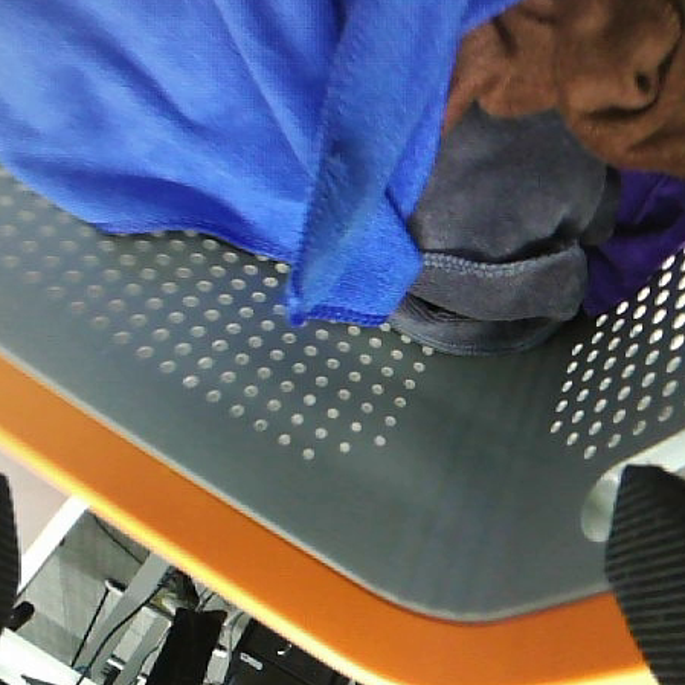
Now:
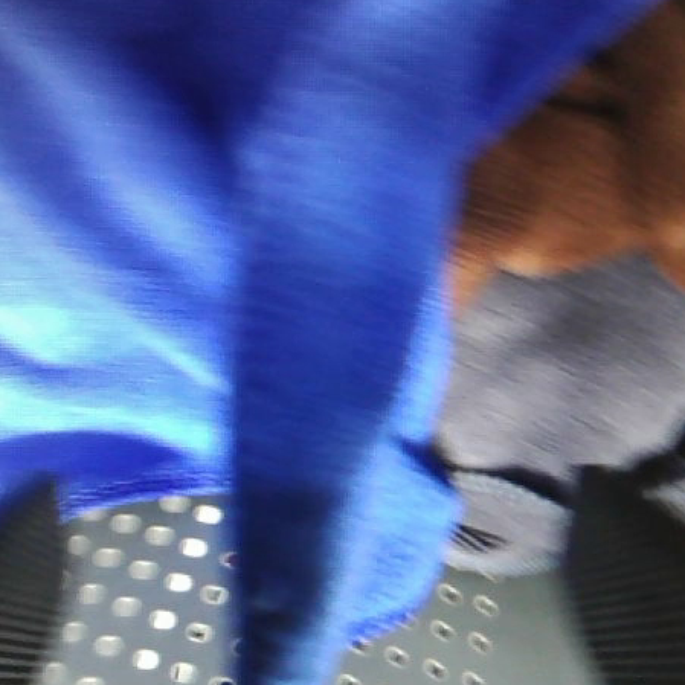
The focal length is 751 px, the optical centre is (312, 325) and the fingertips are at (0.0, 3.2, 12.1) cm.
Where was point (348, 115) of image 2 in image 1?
out of view
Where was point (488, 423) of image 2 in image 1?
[449, 216]
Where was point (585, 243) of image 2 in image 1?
[525, 96]
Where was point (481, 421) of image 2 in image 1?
[445, 214]
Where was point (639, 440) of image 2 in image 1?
[537, 229]
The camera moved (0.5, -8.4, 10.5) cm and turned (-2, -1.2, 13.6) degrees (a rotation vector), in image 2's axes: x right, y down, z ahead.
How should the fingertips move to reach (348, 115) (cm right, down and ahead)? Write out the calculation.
In image 1: out of view, so can't triangulate
Depth by eye ≈ 11.3 cm
Right of the camera = (x - centre x) × depth / focal length = (348 - 312) × 11.3 / 751 = 0.5 cm
Down from the camera = (y - centre y) × depth / focal length = (115 - 325) × 11.3 / 751 = -3.2 cm
From the fingertips = (right, down, depth) - fingertips = (0.5, -3.2, 11.3) - (0.0, 3.2, 12.1) = (0.5, -6.4, -0.8) cm
Between the fingers? no
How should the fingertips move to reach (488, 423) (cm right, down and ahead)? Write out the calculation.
In image 1: (449, 216)
Lens distortion: small
With the camera's turn undone = (449, 216) rotated by (2, 1.2, -13.6) degrees = (433, 157)
Shift in y = 157 - 423 = -266 px
Pixels from centre = 157 - 325 = -168 px
Depth = (focal length × move down - pixels from centre × move ahead) / shift = (751 × (-8.4) - (-168) × 10.5) / (-266) = (-6308.4 - (-1764)) / (-266) = -4544.4 / (-266) = 17.1 cm
Right of the camera = (x - centre x) × depth / focal length = (488 - 312) × 17.1 / 751 = 4.0 cm
Down from the camera = (y - centre y) × depth / focal length = (423 - 325) × 17.1 / 751 = 2.2 cm
From the fingertips = (right, down, depth) - fingertips = (4.0, 2.2, 17.1) - (0.0, 3.2, 12.1) = (4.0, -1.0, 5.0) cm
Between the fingers? no
